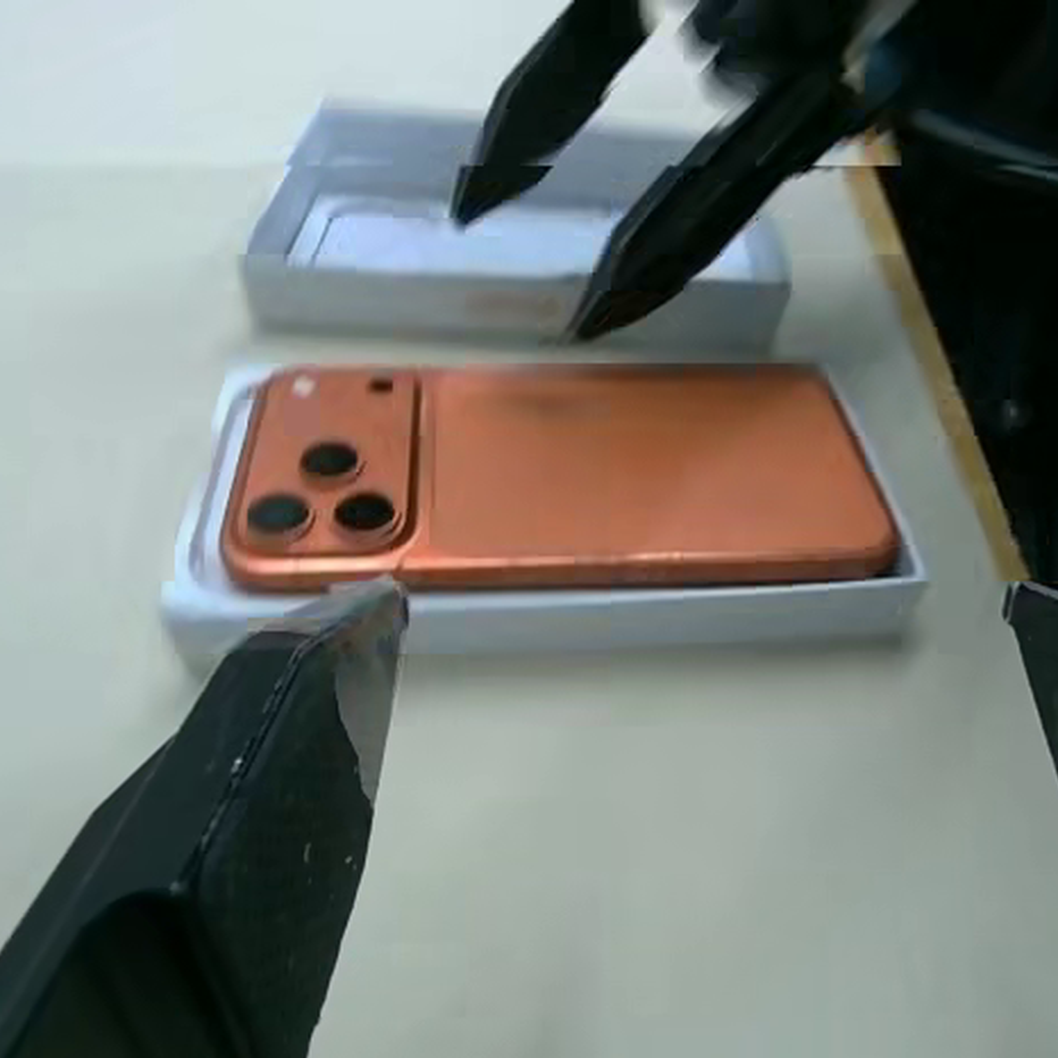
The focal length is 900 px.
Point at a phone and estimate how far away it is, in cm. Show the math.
Position in the image: (477, 477)
Endpoints: (234, 480), (870, 474)
Size in pixels = sqrt((870 - 234)^2 + (480 - 474)^2) = 636 px
True size: about 15.3 cm
Depth = focal length * true size / size in pixels = 900 * 15.3 / 636 = 21.7 cm
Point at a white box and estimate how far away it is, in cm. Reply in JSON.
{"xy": [355, 248], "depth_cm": 30.5}
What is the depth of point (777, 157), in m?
0.219
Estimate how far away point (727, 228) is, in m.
0.231
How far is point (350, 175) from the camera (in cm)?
32.6
